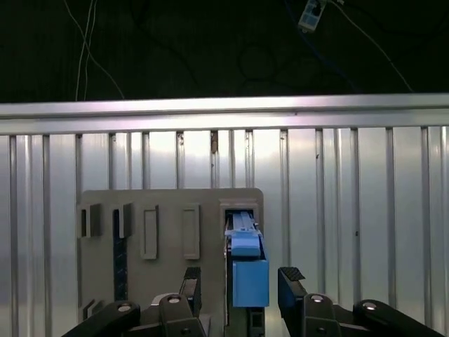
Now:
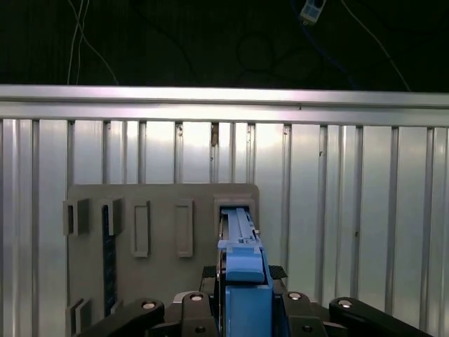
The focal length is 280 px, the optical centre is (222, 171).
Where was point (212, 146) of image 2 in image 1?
[213, 153]
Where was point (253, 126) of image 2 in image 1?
[251, 133]
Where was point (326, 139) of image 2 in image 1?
[322, 142]
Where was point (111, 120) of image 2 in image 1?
[116, 132]
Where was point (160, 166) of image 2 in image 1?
[163, 175]
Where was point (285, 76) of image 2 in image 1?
[286, 83]
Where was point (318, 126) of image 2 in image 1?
[313, 129]
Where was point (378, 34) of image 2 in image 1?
[377, 38]
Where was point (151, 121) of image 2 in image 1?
[153, 132]
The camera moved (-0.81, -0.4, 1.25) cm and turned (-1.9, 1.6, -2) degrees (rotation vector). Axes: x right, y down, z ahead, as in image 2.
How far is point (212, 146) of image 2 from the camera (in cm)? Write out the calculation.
In image 1: (213, 153)
Lens distortion: small
Corrected for the turn = (213, 153) rotated by (1.9, -1.6, 2) degrees = (206, 143)
Shift in x = 206 − 212 = -6 px, too small to triangulate
Depth by eye ≈ 31.0 cm
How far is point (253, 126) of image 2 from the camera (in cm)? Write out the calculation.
In image 1: (251, 133)
Lens distortion: small
Corrected for the turn = (251, 133) rotated by (1.9, -1.6, 2) degrees = (245, 125)
Shift in x = 245 − 253 = -8 px, too small to triangulate
Depth by eye ≈ 31.0 cm
